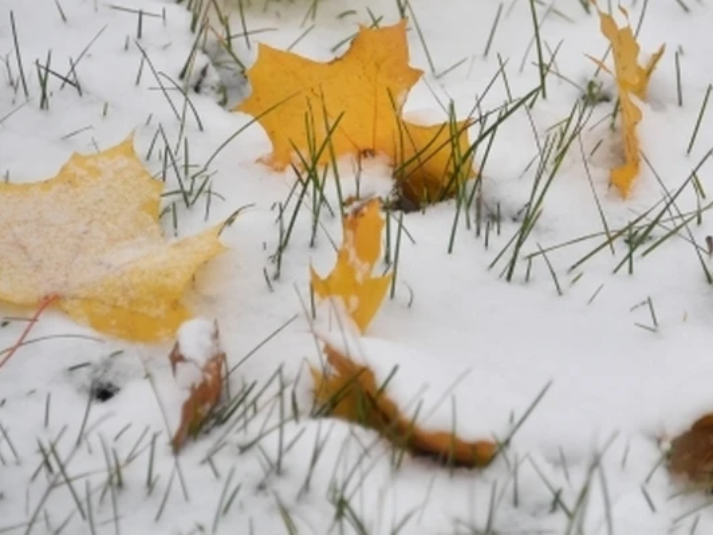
Tell me how far into the scene the leaf stem at pixel (11,350) sits, measured from the camera.
Answer:
Around 67.0 cm.
How far apart, point to point, are the withered leaf fragment at pixel (386,416) and the curled dry leaf at pixel (81,244)?
Answer:
The distance is about 14.5 cm.
Estimate the camera's range to the brown leaf at pixel (626,91).
Answer:
Looks like 76.4 cm.
Which is the more distant of the curled dry leaf at pixel (81,244) and the point at (308,35)?
Answer:
My answer is the point at (308,35).
Is distance camera to the withered leaf fragment at pixel (386,416) smaller than 30 cm? Answer yes or no.
Answer:
no
In this picture, how far from the camera is the point at (463,233)?
Answer:
Close to 74.8 cm.
What depth does the camera see the point at (19,314) at?
Answer:
It's 69.2 cm away.
